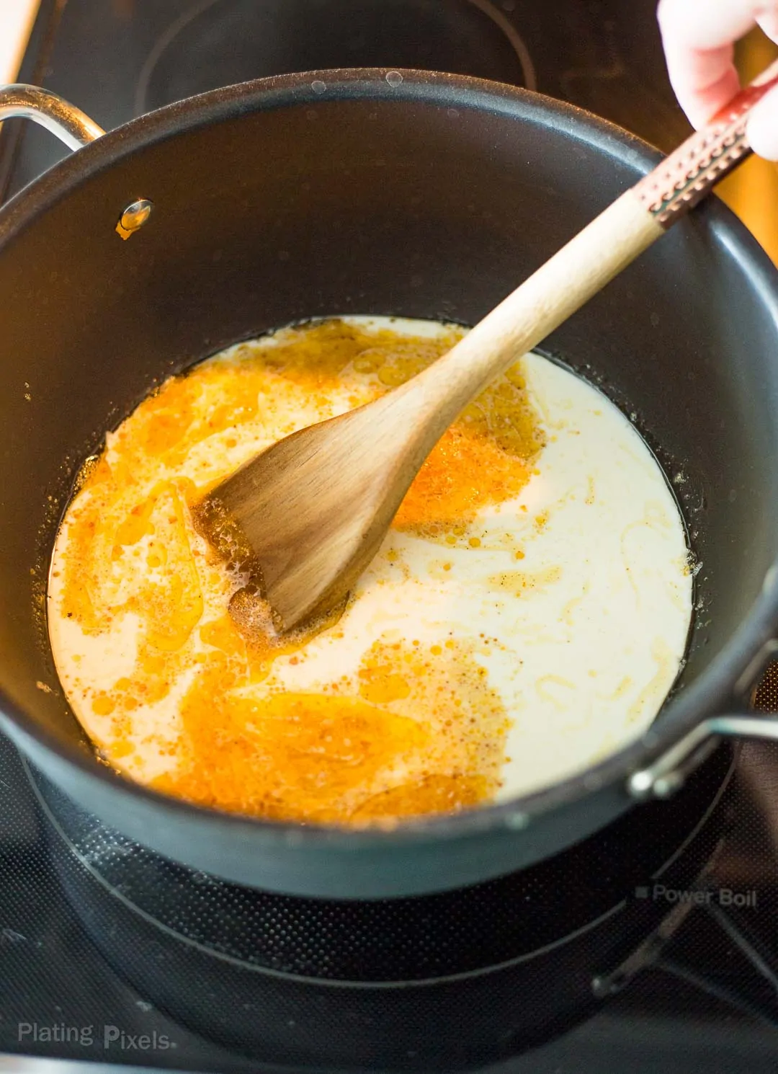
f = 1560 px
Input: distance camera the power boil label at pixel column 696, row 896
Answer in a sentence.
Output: The power boil label at pixel column 696, row 896 sits about 47.2 centimeters away.
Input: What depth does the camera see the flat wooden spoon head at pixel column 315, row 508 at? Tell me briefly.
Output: Close to 53.2 centimeters.
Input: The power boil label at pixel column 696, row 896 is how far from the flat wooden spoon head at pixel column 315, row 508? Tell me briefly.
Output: About 17.7 centimeters.
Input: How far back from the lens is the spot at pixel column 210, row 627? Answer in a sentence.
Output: The camera is 54.4 centimeters from the spot at pixel column 210, row 627.
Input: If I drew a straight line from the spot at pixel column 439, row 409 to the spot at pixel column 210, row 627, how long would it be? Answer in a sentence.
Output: That's roughly 11.3 centimeters.
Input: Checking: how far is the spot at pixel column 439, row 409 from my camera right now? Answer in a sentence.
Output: It's about 50.7 centimeters away.
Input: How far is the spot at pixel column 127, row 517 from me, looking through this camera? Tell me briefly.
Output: Depth: 57.4 centimeters.
